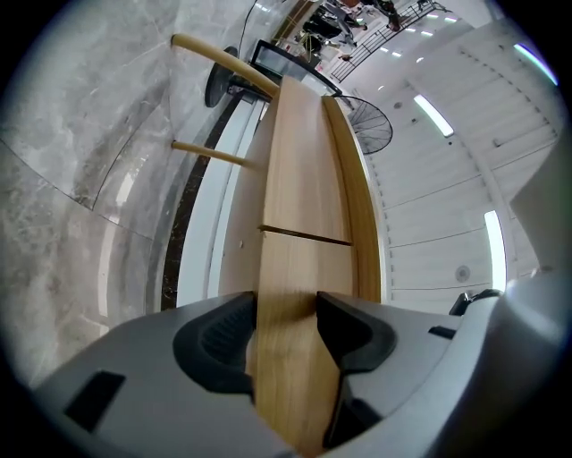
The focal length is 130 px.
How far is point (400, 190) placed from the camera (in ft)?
7.165

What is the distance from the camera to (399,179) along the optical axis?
88.03 inches

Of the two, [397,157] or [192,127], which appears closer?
[192,127]

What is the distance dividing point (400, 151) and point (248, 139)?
3.087 m

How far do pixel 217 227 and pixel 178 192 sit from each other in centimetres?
35.0

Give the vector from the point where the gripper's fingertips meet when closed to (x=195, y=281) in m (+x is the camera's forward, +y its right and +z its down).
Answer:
(0.623, -0.595, 0.306)

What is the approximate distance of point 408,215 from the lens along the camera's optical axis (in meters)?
1.997

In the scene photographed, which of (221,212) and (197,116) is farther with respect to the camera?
(221,212)

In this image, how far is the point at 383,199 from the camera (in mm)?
2495

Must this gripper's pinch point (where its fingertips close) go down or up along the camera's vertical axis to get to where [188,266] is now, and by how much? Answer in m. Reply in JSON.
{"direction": "down", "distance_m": 0.207}

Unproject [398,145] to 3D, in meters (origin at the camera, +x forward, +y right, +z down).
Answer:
(2.257, 2.465, -1.777)

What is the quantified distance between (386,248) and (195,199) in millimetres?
2915

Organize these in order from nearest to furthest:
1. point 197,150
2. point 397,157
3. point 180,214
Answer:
point 197,150
point 180,214
point 397,157

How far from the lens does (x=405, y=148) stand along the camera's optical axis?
2113 mm

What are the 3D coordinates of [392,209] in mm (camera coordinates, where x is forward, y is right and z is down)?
(2296, 2097, -305)

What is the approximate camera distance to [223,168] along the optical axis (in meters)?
1.043

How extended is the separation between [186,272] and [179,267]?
0.259 feet

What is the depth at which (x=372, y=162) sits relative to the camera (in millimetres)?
2844

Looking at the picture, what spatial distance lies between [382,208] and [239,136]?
9.217 feet

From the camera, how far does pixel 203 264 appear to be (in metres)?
0.795

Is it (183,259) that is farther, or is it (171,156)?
(183,259)

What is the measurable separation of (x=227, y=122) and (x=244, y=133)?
9.28 inches

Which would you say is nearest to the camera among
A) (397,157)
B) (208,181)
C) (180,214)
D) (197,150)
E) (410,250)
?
(197,150)

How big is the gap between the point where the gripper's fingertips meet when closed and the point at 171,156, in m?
0.735

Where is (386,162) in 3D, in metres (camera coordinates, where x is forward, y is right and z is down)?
(2.508, 2.242, -1.420)

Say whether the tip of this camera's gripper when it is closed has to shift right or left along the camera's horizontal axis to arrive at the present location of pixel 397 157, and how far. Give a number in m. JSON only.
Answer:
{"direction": "right", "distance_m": 2.371}

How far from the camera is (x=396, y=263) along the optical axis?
2.049 meters
